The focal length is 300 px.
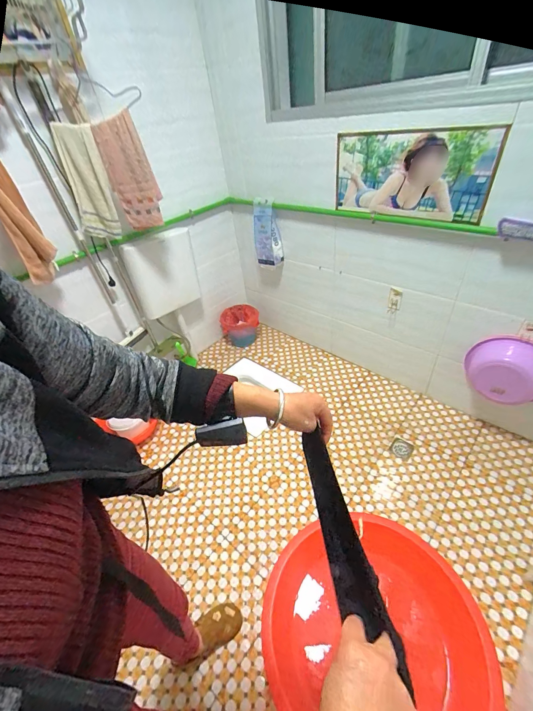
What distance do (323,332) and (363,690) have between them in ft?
5.754

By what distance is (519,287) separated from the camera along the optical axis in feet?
3.631

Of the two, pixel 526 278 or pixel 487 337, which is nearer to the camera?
pixel 526 278

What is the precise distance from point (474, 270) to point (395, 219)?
0.362 metres

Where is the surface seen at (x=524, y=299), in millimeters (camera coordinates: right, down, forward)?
(961, -209, 1128)

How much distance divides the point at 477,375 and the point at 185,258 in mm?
1530

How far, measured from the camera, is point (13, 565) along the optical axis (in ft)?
0.562

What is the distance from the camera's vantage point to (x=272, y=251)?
172.9 centimetres

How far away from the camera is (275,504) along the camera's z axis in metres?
1.279

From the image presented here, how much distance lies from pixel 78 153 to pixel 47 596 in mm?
1458

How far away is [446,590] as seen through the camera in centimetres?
92.5

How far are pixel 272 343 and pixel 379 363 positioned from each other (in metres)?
0.716

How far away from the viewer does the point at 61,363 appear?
28.9cm

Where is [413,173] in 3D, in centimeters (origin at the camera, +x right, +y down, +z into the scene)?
(54.8, -67.8, 112.7)

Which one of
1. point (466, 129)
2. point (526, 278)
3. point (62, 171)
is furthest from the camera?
point (62, 171)

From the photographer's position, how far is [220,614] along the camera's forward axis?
3.256 ft

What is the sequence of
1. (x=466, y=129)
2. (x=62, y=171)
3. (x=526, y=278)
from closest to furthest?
(x=466, y=129)
(x=526, y=278)
(x=62, y=171)

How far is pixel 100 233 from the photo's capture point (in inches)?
52.20

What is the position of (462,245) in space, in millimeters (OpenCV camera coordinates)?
(728, -409, 1127)

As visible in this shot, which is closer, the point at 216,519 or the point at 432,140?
the point at 432,140

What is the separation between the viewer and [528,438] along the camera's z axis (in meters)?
1.340

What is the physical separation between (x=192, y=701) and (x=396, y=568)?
2.384ft

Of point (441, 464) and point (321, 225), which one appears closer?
point (441, 464)
